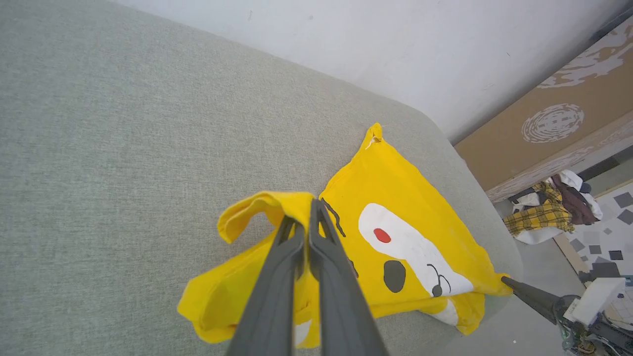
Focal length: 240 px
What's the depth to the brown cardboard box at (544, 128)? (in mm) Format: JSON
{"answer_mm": 855}
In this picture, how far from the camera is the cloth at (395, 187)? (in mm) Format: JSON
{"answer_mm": 352}
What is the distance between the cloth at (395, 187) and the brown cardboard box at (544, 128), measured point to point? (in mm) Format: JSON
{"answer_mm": 886}
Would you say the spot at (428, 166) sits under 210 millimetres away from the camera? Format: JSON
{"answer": false}
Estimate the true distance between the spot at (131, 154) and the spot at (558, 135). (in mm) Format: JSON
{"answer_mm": 1178}
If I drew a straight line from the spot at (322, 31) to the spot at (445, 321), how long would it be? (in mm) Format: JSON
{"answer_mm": 606}
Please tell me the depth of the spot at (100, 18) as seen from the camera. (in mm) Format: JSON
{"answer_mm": 286}
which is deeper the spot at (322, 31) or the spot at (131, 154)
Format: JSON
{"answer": "spot at (322, 31)"}
